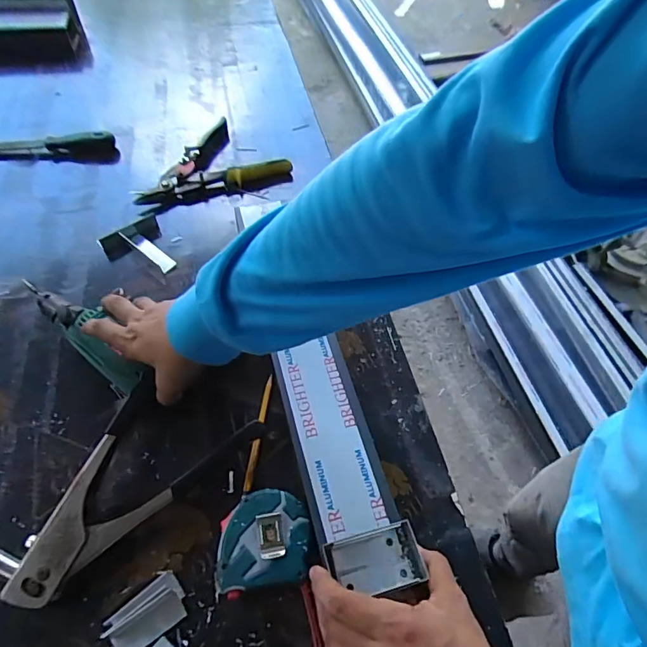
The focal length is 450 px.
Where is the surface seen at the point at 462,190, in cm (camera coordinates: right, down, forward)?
(7.2, -6.9, 23.3)

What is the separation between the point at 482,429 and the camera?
130.3 cm

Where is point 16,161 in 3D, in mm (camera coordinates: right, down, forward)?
(-501, -265, 736)

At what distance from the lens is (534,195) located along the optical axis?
223mm

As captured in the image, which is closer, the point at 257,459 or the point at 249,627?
the point at 249,627

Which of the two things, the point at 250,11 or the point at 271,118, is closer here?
the point at 271,118

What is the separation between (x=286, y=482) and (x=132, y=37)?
39.77 inches

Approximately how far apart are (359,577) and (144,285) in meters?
0.43

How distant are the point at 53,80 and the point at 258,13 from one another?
48.4 cm

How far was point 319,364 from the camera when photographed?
48.2 cm

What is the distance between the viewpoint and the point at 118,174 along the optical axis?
71.4cm

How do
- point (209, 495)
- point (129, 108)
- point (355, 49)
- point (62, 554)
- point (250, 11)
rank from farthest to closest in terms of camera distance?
point (355, 49) → point (250, 11) → point (129, 108) → point (209, 495) → point (62, 554)

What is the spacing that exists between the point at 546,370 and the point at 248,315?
1.09 meters

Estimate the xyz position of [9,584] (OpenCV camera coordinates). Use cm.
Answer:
(-25.7, 21.3, 36.9)

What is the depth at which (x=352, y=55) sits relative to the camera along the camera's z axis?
233.9cm

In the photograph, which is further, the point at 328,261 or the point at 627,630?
the point at 627,630

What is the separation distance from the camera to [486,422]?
1.32 meters

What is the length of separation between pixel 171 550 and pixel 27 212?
53.7 centimetres

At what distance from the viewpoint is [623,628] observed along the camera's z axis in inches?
13.56

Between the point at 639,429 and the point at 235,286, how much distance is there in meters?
0.31

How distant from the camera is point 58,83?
0.88m

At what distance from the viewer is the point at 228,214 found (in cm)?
66.9

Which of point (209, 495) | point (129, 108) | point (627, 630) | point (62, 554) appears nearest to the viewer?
point (627, 630)
